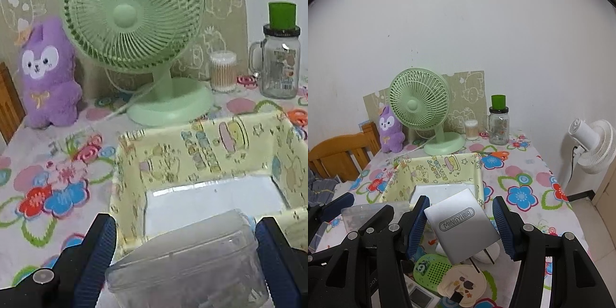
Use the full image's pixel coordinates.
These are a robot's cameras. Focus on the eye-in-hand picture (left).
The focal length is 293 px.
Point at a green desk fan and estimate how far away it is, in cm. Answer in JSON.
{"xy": [133, 17], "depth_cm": 36.8}
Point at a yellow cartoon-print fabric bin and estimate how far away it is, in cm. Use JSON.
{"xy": [219, 141], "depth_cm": 34.6}
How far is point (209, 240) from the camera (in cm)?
10.9
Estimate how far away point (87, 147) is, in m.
0.50
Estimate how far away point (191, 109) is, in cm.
53.8
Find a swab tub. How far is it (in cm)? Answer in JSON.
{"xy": [223, 72], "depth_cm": 58.5}
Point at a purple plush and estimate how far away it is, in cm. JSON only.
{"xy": [48, 74], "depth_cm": 52.2}
